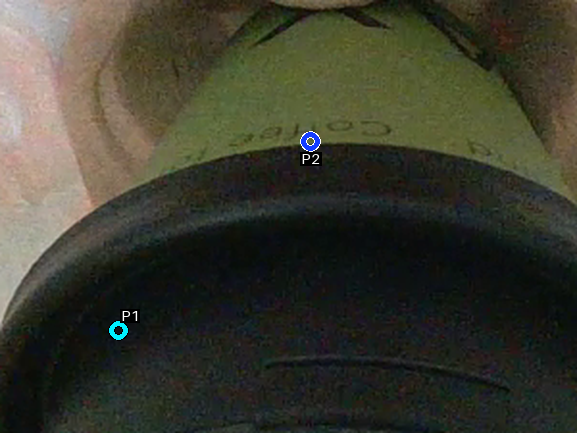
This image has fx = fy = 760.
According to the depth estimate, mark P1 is 7 cm from the camera.
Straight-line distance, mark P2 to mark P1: 3 cm.
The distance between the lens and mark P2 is 8 cm.
